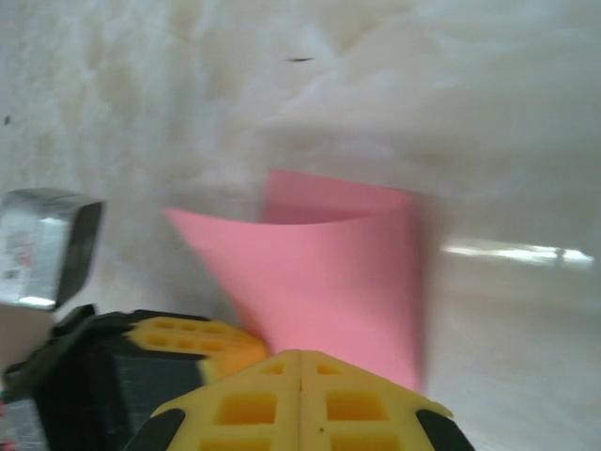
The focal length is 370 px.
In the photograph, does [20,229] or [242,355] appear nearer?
[20,229]

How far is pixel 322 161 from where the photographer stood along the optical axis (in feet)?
0.518

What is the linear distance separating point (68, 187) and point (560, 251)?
36.8cm

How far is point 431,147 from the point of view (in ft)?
0.424

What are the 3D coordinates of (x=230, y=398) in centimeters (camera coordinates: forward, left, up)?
(7.0, 1.3, -3.2)

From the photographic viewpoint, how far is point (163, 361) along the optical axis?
0.148m

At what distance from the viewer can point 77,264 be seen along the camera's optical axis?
0.139 metres

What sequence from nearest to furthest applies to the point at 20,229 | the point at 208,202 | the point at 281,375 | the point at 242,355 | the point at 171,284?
the point at 281,375 < the point at 20,229 < the point at 242,355 < the point at 208,202 < the point at 171,284

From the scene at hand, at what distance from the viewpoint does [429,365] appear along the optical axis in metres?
0.131

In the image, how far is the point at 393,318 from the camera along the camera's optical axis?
13.9cm

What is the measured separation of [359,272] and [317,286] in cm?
2.0

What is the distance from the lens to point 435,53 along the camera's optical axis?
0.419 ft

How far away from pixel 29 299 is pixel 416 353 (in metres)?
0.140

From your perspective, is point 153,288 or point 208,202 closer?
point 208,202

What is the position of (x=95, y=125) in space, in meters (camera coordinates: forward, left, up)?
(0.295, 0.166, 0.084)

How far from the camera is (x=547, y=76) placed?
0.108 meters

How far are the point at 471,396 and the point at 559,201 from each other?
0.068 metres
